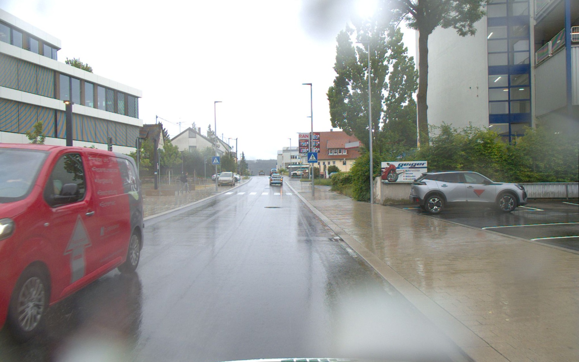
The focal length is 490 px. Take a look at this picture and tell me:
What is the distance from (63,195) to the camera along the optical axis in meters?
5.18

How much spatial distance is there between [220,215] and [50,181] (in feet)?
135

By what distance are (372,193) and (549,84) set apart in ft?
43.7

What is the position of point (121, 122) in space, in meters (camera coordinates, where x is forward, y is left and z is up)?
(68.30, 24.15, 7.49)

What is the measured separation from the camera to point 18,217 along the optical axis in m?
4.50

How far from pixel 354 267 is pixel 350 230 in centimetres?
525

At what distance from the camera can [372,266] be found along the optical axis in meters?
8.47

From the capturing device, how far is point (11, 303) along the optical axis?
14.3 ft

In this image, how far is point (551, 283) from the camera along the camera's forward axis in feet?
21.8

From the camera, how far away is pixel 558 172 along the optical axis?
23.6 metres

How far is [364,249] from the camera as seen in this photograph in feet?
33.7

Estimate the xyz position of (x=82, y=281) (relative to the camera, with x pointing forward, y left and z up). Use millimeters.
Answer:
(5592, 2433, -1128)

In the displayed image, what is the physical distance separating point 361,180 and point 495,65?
1260cm

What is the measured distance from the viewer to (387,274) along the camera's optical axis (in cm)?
771

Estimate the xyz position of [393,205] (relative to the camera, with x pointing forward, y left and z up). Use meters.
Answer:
(22.90, -4.67, -1.22)

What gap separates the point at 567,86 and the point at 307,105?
654 inches

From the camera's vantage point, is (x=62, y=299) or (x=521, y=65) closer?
(x=62, y=299)

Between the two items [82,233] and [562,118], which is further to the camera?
[562,118]

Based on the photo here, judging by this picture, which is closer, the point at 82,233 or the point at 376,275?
the point at 82,233

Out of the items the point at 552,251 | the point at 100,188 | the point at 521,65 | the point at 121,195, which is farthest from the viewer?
the point at 521,65

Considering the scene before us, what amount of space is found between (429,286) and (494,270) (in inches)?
58.4

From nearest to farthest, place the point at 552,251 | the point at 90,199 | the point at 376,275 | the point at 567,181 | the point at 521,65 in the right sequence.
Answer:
the point at 90,199 → the point at 376,275 → the point at 552,251 → the point at 567,181 → the point at 521,65

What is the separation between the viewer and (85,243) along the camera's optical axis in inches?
215
